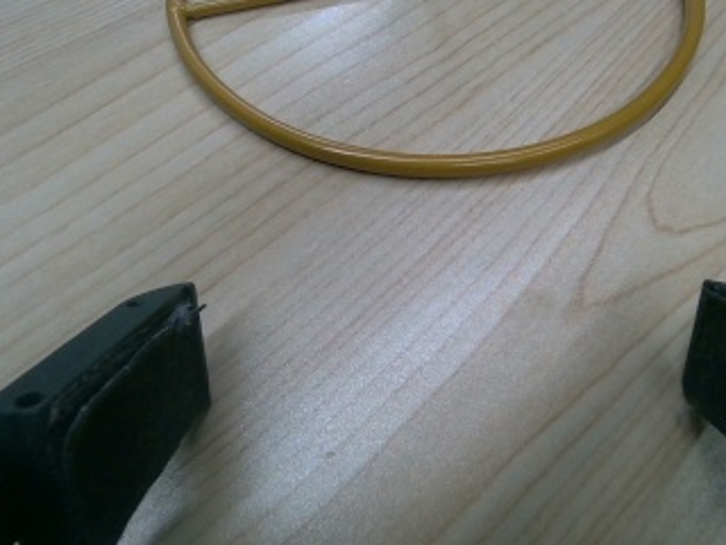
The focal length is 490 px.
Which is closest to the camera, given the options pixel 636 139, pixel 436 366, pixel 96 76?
pixel 436 366

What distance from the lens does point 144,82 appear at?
5.40 inches

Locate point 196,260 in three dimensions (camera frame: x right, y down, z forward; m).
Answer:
(-0.037, -0.003, 0.112)

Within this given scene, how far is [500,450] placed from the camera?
0.089 m

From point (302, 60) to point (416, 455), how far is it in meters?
0.107

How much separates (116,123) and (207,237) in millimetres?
45

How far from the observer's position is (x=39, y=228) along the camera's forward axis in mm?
118

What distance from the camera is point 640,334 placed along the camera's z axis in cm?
9.6

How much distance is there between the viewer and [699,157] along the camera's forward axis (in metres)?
0.114

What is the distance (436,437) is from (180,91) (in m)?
0.110

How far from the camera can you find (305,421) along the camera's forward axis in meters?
0.094

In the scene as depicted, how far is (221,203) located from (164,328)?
0.166ft

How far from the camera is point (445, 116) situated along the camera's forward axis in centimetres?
12.5

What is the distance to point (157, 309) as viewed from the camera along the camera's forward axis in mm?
74

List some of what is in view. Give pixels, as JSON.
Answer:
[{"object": "base ring", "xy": [445, 162]}]

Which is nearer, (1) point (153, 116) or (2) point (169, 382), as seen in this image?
(2) point (169, 382)

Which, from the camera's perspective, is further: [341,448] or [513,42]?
[513,42]

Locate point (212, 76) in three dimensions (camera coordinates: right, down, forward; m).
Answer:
(-0.039, -0.052, 0.132)
